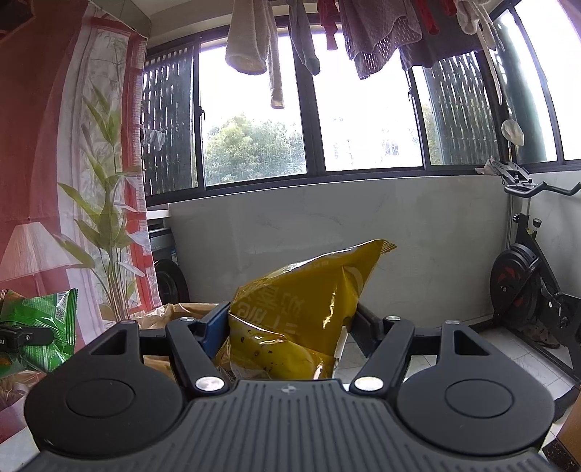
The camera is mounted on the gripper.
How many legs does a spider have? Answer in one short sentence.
A spider has eight legs.

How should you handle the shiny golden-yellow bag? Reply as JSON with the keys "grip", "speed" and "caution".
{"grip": "gentle but secure", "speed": "slow", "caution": "avoid squeezing hard, as the bag could burst or its contents could be crushed"}

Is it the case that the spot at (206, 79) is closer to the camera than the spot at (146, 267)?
no

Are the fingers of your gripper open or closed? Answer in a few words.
Open, with the fingers apart

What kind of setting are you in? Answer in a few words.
An enclosed balcony or similar indoor space

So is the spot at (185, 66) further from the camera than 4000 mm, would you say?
no

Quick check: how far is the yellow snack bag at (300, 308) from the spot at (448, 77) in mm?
2273 mm

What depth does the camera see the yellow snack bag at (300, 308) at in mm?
113 mm

